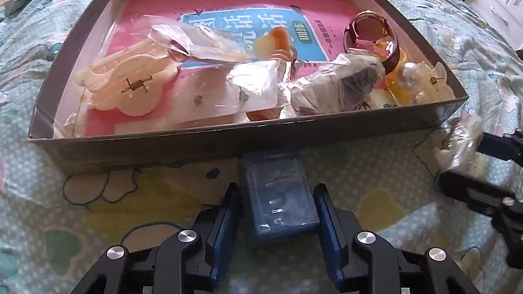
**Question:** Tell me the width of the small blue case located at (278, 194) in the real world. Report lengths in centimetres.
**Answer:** The estimated width of the small blue case located at (278, 194) is 3.0 centimetres.

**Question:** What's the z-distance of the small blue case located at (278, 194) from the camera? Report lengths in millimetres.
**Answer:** The small blue case located at (278, 194) lies at roughly 104 millimetres from the camera.

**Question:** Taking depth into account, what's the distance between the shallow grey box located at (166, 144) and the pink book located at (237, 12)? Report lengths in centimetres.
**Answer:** The direct distance between the shallow grey box located at (166, 144) and the pink book located at (237, 12) works out to 16.3 centimetres.

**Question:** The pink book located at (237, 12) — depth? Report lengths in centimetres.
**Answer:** The pink book located at (237, 12) sits 21.1 centimetres from the camera.

